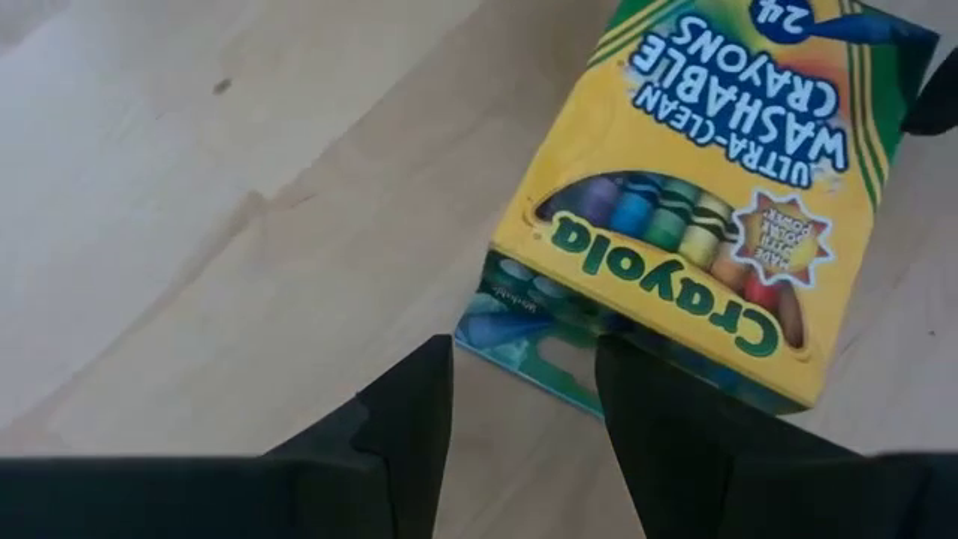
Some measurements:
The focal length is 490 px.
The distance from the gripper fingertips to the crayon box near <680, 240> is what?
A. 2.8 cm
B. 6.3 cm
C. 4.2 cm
C.
